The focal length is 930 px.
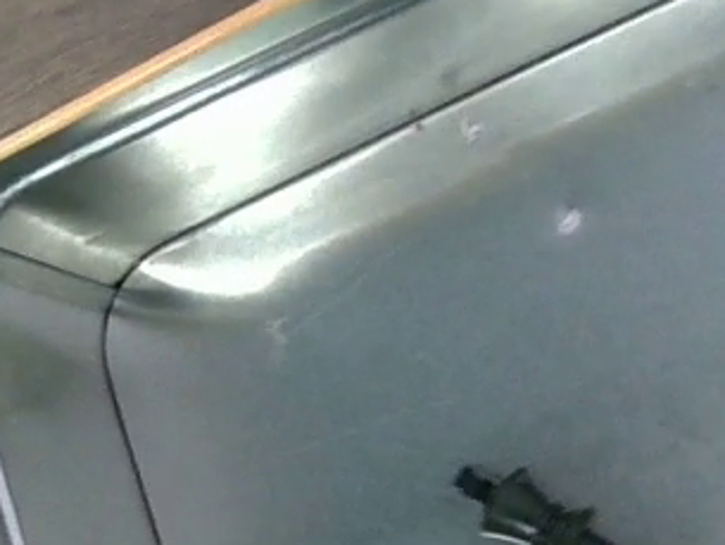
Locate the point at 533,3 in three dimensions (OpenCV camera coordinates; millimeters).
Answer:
(26, -41, 145)

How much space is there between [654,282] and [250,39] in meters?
0.076

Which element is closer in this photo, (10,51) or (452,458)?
(452,458)

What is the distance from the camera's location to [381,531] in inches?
6.19

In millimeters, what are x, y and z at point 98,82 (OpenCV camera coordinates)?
(-54, -39, 197)

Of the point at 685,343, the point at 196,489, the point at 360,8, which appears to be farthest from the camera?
the point at 196,489

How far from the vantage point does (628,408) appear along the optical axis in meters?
0.150

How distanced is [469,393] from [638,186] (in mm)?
45

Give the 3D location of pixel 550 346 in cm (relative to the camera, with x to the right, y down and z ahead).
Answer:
(3.2, 1.3, 15.6)

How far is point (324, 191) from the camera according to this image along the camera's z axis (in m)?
0.172

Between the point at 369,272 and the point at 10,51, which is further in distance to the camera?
the point at 10,51

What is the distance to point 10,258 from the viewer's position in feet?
0.477

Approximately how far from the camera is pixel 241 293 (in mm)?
174

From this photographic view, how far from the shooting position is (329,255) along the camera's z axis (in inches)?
6.71

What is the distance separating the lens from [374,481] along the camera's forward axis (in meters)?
0.159

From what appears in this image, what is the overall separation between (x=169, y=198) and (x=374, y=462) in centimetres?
5.7

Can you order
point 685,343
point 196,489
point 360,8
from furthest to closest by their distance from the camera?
point 196,489 → point 685,343 → point 360,8

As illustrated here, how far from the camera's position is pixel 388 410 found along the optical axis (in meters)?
0.161

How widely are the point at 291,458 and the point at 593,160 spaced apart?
0.244 feet

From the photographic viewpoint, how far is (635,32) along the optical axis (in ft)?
0.532

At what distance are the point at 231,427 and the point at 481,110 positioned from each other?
7.3 cm

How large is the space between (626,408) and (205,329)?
3.09 inches

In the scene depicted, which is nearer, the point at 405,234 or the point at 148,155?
the point at 148,155
